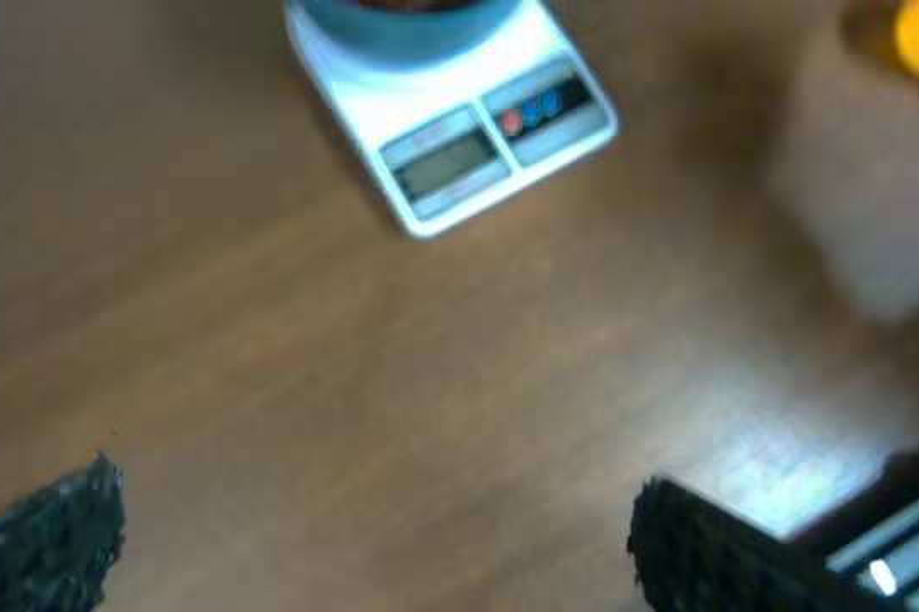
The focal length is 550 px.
Question: Gripper pointing at the scale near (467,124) with under 1 inch of offset from its axis?
Answer: No

Question: By how much should the gripper move forward to bring its tips level with the scale? (Unit: inches) Answer in a sentence.
Answer: The approach-axis offset between the TCP and the scale is 11.0 inches.

